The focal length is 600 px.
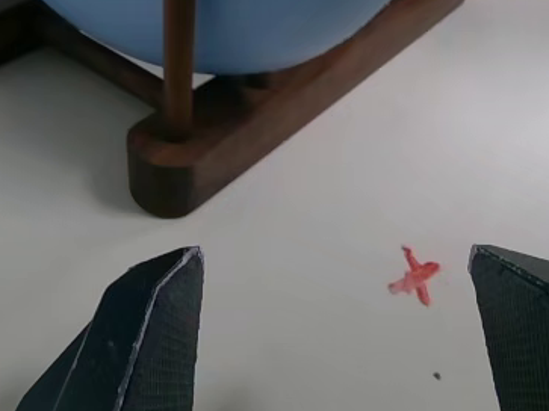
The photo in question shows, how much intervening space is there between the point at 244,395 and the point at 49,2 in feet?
0.42

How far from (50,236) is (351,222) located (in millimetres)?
79

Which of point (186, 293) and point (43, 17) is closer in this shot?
point (186, 293)

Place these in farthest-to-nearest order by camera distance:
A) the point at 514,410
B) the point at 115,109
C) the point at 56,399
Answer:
the point at 115,109, the point at 514,410, the point at 56,399

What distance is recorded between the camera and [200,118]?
0.16 metres

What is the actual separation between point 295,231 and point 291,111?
0.137 feet

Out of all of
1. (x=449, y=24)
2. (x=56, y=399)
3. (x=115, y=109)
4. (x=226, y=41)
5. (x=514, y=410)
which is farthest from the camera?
(x=449, y=24)

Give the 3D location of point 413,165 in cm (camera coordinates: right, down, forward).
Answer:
(4.4, -1.3, 18.7)

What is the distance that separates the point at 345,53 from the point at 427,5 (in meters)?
0.06

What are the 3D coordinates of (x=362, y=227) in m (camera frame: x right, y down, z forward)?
(0.024, 0.006, 0.165)

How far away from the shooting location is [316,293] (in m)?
0.15

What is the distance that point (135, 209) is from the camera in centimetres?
15.8

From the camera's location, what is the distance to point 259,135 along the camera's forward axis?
17.3 centimetres

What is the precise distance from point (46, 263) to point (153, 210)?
3.0 centimetres

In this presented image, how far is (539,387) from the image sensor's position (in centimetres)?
7.6

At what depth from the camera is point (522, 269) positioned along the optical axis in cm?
8.3

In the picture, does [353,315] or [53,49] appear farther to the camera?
[53,49]

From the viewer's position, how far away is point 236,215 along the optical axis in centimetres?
16.2

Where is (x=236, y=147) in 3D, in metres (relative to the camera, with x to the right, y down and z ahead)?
(-0.010, -0.016, 0.165)

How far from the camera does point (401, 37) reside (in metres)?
0.23

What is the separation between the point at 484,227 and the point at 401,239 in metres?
0.03

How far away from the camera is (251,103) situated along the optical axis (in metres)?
0.17
